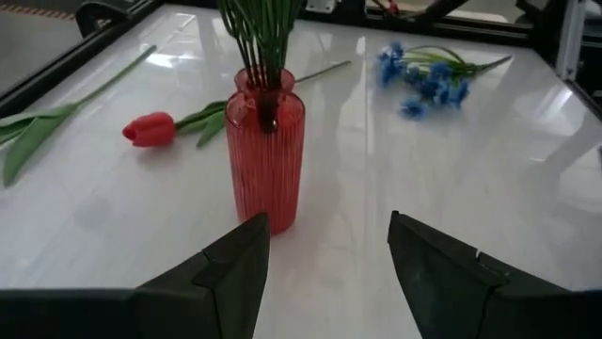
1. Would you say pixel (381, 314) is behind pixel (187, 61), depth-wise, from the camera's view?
No
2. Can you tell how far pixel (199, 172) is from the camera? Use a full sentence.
The z-distance from the camera to pixel (199, 172) is 29.8 centimetres.
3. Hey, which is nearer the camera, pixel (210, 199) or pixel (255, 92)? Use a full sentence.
Measured from the camera, the closer of pixel (210, 199) and pixel (255, 92) is pixel (255, 92).
